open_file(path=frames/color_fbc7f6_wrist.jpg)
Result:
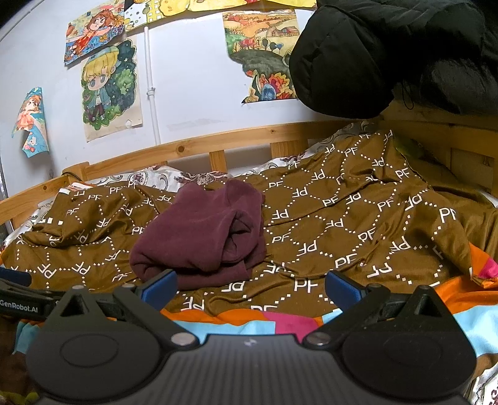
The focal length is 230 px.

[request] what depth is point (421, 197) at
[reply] 270 mm
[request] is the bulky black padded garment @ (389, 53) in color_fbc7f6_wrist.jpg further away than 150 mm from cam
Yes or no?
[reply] Yes
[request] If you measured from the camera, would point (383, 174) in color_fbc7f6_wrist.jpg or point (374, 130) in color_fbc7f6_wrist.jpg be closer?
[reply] Point (383, 174) in color_fbc7f6_wrist.jpg
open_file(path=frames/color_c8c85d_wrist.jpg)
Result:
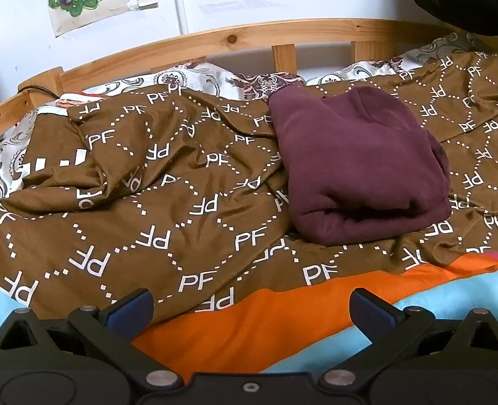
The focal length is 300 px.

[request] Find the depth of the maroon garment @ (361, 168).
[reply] 269 mm
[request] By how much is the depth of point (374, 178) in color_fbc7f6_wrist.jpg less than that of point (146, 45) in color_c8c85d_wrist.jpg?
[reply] 124 mm
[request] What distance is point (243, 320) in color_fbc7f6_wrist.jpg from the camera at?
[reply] 234 mm
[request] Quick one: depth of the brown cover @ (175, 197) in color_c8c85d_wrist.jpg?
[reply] 334 mm
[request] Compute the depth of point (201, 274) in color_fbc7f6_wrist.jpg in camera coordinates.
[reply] 296 mm
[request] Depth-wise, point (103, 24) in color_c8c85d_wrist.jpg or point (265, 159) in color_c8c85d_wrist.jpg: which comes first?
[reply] Point (265, 159) in color_c8c85d_wrist.jpg
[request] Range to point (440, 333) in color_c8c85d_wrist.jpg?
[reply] 70 mm
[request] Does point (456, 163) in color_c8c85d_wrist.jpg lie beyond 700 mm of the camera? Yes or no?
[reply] No
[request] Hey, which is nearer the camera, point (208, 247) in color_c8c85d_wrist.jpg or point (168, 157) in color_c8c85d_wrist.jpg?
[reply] Point (208, 247) in color_c8c85d_wrist.jpg
